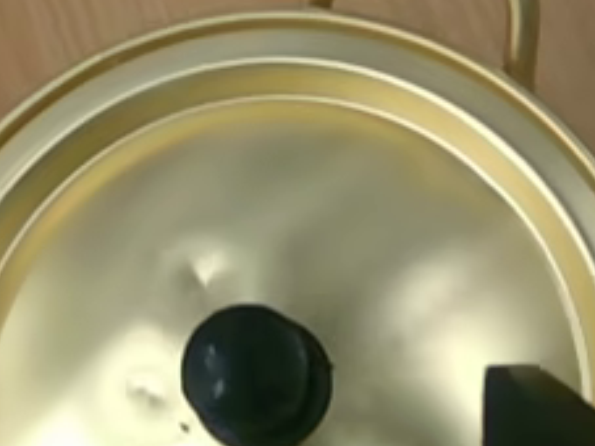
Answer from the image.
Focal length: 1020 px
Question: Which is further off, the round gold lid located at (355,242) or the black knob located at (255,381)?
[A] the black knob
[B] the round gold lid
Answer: [B]

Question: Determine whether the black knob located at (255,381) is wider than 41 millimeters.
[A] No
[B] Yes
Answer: [A]

